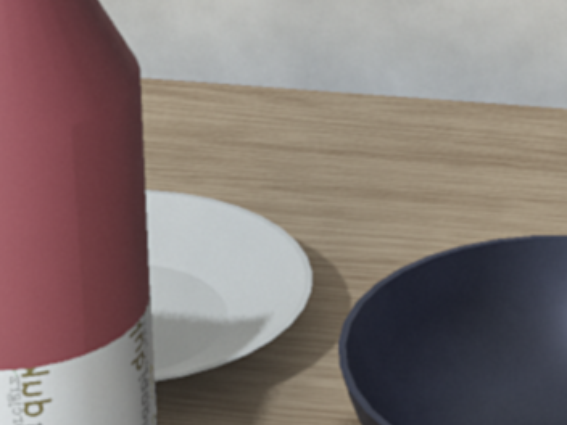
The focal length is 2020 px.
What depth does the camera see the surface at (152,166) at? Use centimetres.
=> 108.3
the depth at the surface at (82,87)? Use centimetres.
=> 58.4
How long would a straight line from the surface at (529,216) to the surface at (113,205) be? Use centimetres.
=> 46.0
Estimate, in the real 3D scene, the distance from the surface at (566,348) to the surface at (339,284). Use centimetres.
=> 14.2
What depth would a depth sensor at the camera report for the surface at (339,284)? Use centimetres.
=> 96.8
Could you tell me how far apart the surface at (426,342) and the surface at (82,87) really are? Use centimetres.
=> 30.1
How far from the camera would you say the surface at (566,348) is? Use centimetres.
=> 86.5
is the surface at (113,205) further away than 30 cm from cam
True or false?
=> true
